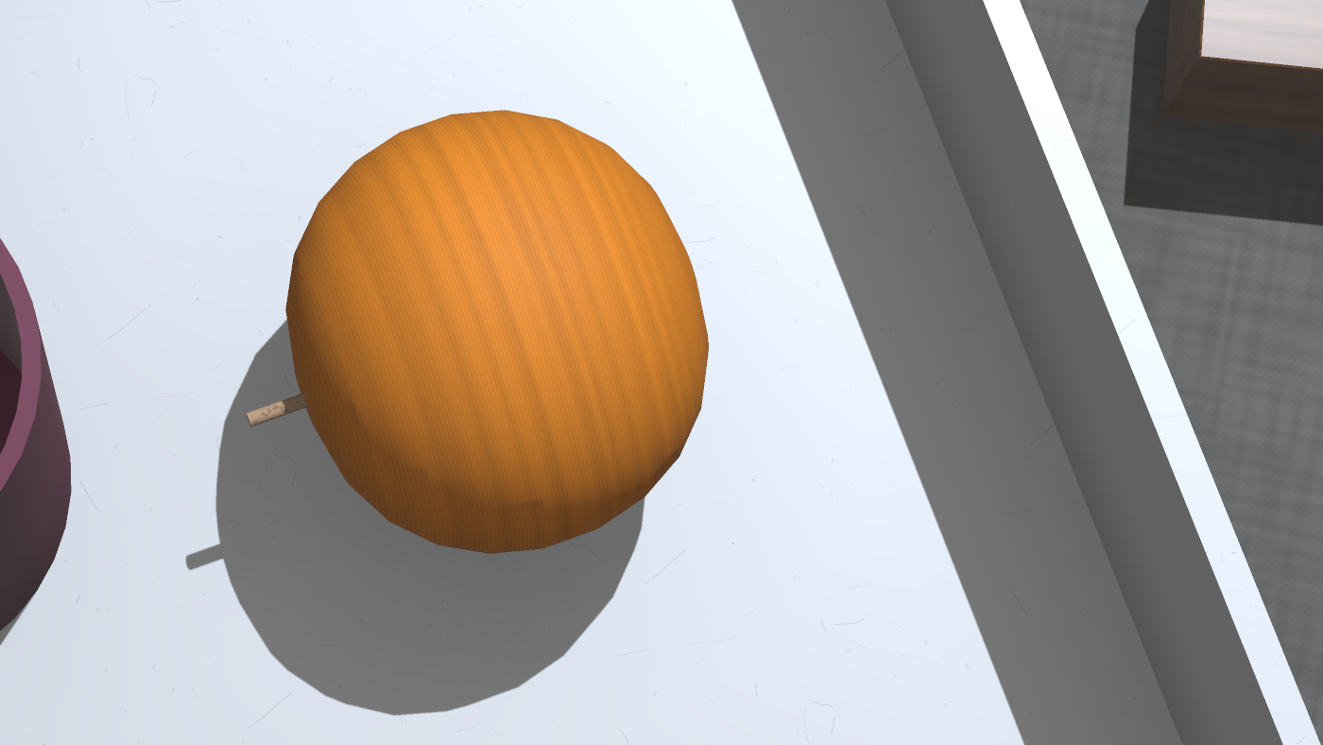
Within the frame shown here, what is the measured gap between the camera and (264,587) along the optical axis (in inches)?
33.90

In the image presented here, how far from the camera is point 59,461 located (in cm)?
82.8

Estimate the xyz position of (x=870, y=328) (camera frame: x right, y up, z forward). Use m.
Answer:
(0.037, 0.008, 0.878)

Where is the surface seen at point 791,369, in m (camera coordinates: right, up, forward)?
(0.023, 0.001, 0.876)

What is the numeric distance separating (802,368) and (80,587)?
134 mm

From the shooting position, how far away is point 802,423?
0.874 m

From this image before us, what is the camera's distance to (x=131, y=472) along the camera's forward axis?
2.835 feet

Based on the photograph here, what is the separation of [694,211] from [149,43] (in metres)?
0.102

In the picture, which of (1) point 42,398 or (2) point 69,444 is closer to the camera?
(1) point 42,398

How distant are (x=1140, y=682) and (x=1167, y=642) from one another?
2.0 cm

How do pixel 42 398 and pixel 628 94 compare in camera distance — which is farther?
pixel 628 94

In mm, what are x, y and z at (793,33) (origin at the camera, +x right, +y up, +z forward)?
(24, 61, 889)

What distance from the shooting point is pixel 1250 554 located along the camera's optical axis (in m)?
0.877

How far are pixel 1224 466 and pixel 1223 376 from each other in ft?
0.054

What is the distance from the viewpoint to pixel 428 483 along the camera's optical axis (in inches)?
31.88

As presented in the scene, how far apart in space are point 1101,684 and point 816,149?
0.357 ft

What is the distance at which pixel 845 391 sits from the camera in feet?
2.873

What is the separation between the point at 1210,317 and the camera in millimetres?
886

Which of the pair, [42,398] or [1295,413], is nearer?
[42,398]

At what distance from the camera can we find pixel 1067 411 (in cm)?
86.3

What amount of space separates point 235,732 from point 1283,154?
0.217 meters
